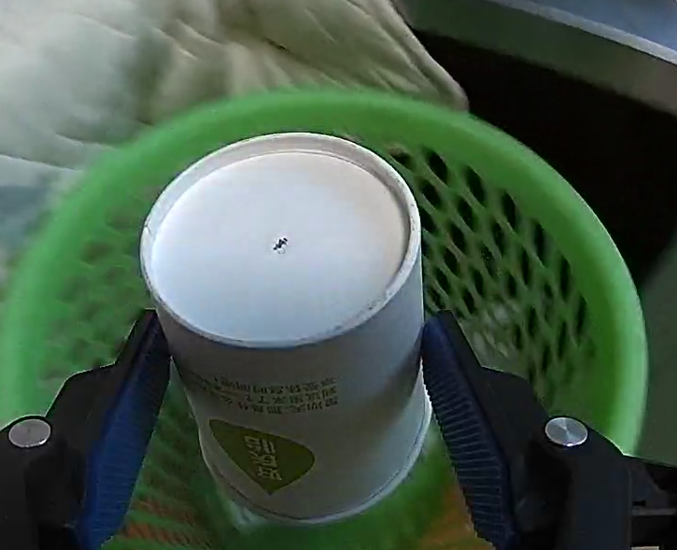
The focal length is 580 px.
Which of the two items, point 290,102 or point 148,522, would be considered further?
point 290,102

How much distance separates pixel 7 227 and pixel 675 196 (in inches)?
14.46

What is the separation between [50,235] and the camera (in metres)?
0.24

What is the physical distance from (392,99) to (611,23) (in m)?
0.12

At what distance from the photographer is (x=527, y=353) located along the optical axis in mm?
297

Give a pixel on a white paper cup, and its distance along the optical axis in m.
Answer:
(295, 318), 0.098 m

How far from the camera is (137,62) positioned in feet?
0.89

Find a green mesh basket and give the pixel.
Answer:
[557,216]

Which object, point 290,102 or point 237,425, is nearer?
point 237,425

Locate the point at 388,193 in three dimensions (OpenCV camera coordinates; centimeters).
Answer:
(1.0, -1.6, 11.2)

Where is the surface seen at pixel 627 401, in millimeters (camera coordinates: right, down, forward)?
(110, 52, 197)

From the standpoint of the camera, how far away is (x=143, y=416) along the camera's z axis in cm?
10.0

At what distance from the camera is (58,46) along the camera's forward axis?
9.03 inches

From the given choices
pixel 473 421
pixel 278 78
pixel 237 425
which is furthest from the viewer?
pixel 278 78

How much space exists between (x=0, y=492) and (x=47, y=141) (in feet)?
0.72

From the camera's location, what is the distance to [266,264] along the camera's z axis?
104 millimetres

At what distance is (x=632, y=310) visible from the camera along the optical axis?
0.22 m

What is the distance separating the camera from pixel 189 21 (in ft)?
0.96

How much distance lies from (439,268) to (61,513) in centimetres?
30.0
